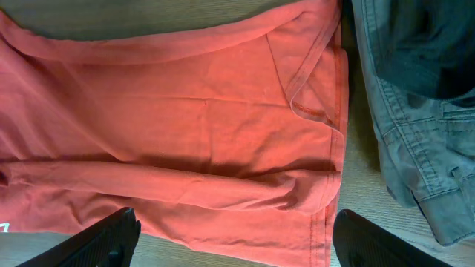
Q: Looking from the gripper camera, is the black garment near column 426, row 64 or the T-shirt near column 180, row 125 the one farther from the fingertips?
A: the T-shirt
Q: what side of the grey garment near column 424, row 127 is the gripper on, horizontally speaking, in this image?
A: left
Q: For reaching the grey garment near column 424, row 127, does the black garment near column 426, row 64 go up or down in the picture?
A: down
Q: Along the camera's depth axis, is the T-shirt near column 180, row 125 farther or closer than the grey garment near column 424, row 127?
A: farther
